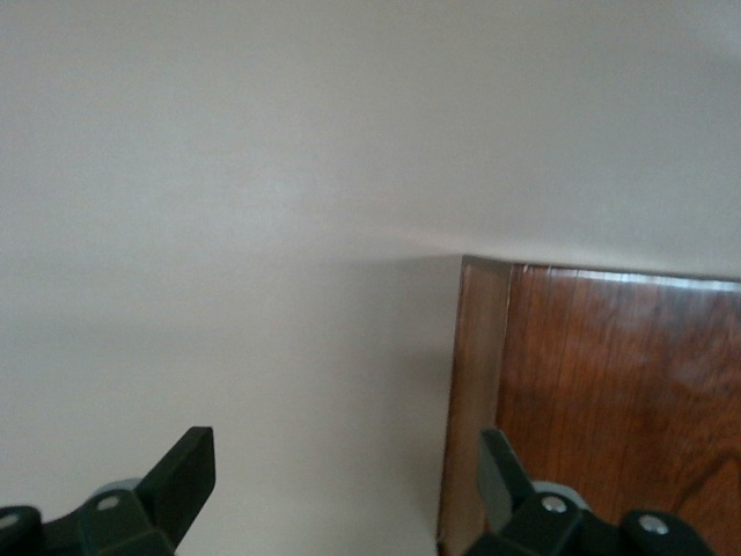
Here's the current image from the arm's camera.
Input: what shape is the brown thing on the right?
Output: it's boxy, with flat sides and straight edges.
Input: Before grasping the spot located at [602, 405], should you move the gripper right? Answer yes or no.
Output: Yes.
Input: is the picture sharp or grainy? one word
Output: grainy
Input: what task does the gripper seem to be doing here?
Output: no clear task, nothing's being held
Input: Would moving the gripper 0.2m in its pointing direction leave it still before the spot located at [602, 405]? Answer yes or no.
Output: No.
